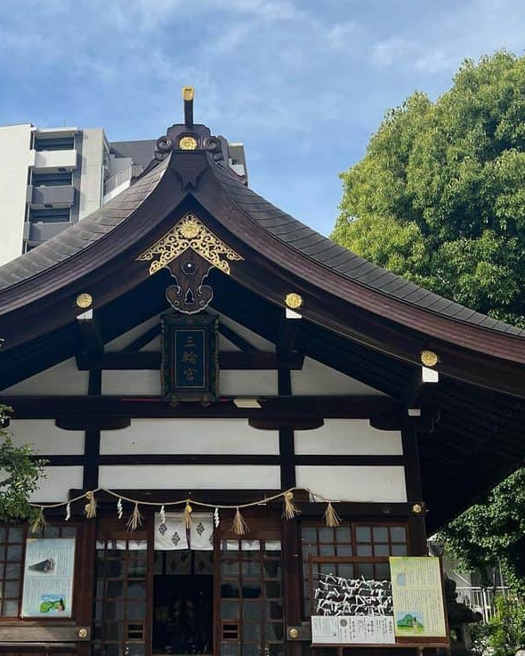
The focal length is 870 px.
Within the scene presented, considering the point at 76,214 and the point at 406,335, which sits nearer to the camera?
the point at 406,335

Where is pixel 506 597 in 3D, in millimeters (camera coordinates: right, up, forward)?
(6790, -7526, 25358)

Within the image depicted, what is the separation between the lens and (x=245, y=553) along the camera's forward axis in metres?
11.0

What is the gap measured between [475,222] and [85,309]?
982cm

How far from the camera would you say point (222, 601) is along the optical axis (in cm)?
1087

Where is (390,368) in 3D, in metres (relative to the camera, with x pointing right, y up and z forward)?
(1.63, -0.51, 11.37)

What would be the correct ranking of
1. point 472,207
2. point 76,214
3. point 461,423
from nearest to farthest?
1. point 461,423
2. point 472,207
3. point 76,214

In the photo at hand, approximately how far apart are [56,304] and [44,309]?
0.15 m

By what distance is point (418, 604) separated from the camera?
1058 centimetres

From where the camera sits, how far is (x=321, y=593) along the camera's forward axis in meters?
10.7

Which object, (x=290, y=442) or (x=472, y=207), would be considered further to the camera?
(x=472, y=207)

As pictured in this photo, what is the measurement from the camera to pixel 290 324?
36.0 feet

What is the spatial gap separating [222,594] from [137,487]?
5.50ft

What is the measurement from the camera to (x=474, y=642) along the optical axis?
75.9ft

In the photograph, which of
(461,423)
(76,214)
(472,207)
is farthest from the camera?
(76,214)

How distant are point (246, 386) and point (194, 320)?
3.78ft

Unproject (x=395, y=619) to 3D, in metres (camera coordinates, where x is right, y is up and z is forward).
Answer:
(1.54, -3.42, 10.53)

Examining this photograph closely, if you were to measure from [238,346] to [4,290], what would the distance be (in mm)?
3326

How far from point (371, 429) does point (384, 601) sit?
2110 mm

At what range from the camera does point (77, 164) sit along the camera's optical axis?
5750 cm

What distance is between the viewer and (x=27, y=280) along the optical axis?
33.1 ft

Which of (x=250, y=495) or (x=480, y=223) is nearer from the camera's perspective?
(x=250, y=495)

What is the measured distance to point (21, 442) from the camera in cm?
1116
